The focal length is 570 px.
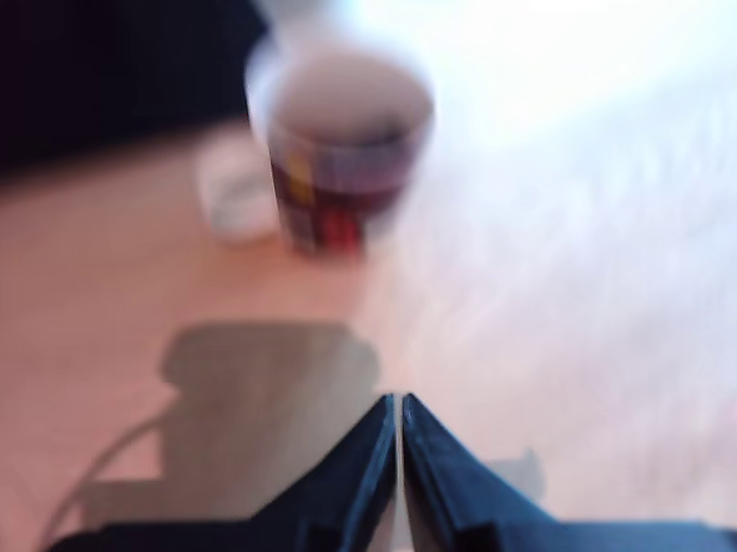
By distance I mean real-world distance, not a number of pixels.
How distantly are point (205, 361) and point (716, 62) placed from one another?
0.406 metres

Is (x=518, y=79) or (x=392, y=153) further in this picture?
(x=518, y=79)

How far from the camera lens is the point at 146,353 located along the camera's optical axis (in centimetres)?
25.0

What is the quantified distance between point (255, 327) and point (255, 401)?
36 mm

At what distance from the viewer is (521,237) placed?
30.9 centimetres

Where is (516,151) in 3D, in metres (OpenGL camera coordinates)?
(0.088, 0.075, -0.340)

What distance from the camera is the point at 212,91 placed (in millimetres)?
323

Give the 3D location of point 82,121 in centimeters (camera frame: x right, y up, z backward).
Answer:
(-15.0, 8.1, -30.0)

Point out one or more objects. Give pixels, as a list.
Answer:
- cup (341, 146)

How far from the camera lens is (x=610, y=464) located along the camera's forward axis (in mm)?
253

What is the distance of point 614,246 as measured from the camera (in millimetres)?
314

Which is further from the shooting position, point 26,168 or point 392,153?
point 26,168

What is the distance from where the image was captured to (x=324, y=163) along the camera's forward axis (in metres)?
0.222

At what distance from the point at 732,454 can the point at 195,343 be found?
0.830 ft

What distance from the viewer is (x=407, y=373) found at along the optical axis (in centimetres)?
26.1

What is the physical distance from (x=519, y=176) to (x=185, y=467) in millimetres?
234

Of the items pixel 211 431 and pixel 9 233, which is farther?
pixel 9 233

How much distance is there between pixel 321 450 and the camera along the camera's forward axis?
239 mm
